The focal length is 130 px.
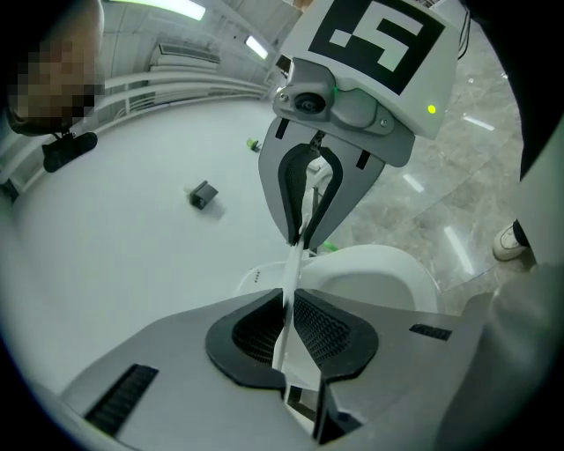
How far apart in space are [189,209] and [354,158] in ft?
3.261

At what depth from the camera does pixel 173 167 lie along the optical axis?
0.856 metres

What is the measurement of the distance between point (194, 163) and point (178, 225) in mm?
636

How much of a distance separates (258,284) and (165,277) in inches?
20.58

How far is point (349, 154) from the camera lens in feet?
0.284

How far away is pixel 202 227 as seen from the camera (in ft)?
2.579

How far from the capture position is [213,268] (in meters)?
0.702

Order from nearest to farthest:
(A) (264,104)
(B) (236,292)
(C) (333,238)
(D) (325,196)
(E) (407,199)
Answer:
(D) (325,196) < (B) (236,292) < (E) (407,199) < (C) (333,238) < (A) (264,104)

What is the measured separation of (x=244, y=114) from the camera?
2.264 metres

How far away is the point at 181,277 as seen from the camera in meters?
0.576

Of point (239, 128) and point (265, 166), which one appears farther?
point (239, 128)

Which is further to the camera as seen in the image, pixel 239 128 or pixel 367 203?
pixel 239 128

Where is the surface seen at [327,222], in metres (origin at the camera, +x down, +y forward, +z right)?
(-0.001, 0.111, 0.037)

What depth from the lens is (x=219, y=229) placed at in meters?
0.848

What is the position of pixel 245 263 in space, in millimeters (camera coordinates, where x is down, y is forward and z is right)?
(265, 824, -254)

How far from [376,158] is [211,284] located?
0.834 meters

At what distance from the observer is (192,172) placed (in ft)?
3.096

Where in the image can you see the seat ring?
[379,273]
